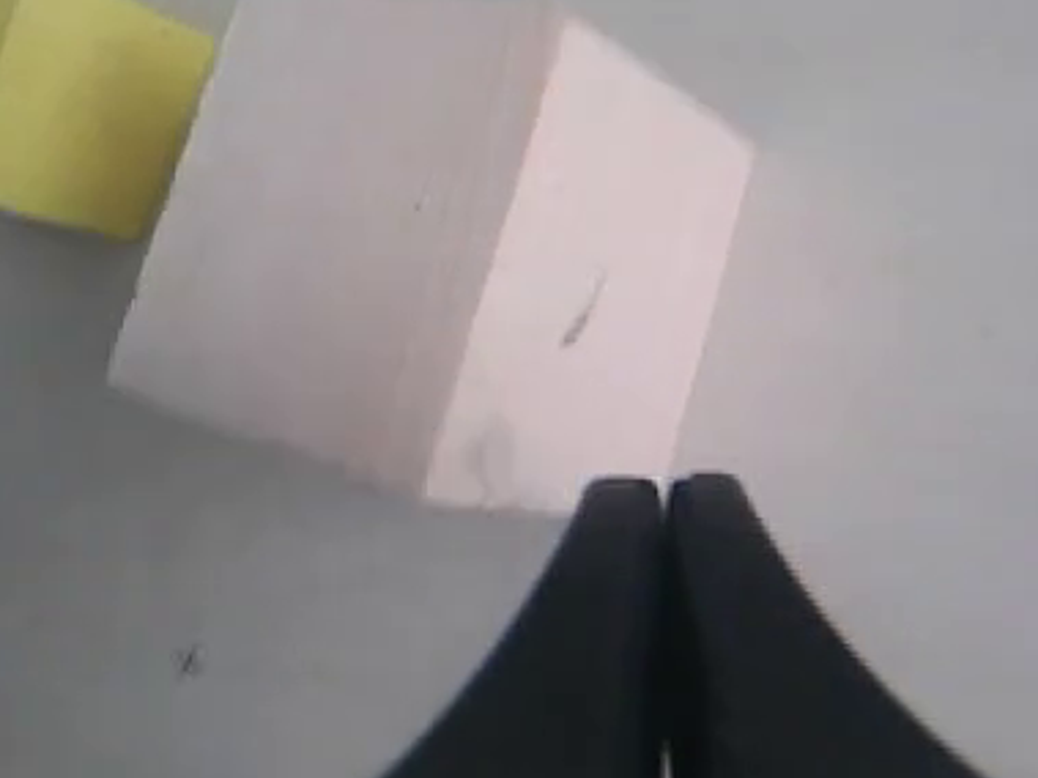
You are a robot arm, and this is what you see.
The large pale wood cube at (442, 242) is roughly 11.0 centimetres across.
From where the picture was taken, the bright yellow cube at (15, 89) is about 34.0 centimetres away.
The Euclidean distance from the bright yellow cube at (15, 89) to the large pale wood cube at (442, 242) measures 17.3 centimetres.
